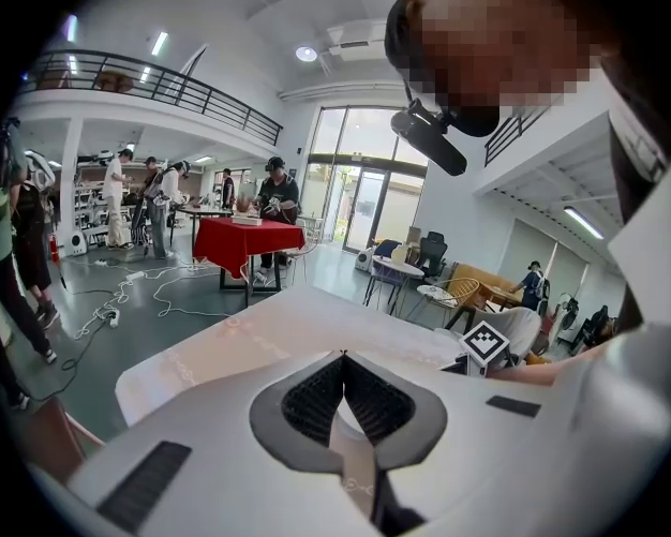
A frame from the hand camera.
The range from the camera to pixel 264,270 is 7.1 feet.
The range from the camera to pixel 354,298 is 6.9 feet.
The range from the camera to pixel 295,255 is 5.5 feet.
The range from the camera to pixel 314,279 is 7.8 feet.
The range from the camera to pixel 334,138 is 13.3 feet.
